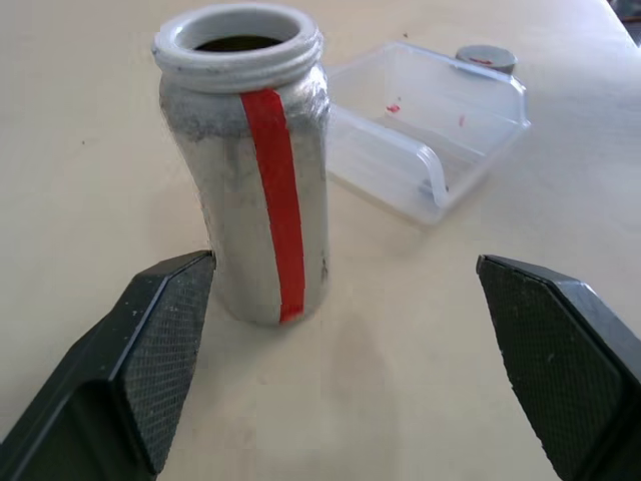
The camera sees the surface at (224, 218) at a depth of 12.3cm.
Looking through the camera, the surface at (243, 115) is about 10.0cm away.
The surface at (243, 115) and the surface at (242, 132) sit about 0.4cm from each other.
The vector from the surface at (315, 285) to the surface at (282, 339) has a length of 2.4cm.
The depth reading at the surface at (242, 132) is 10.2cm.
